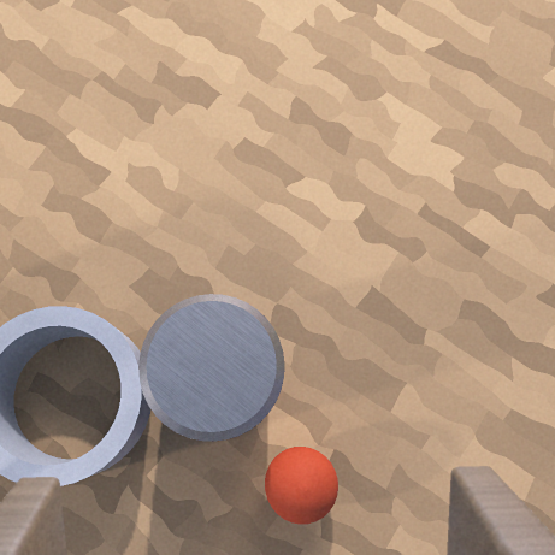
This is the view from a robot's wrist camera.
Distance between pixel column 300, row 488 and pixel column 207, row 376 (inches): 4.3
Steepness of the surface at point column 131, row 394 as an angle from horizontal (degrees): 0
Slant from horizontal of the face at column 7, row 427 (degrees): 90
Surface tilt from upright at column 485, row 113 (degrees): 90
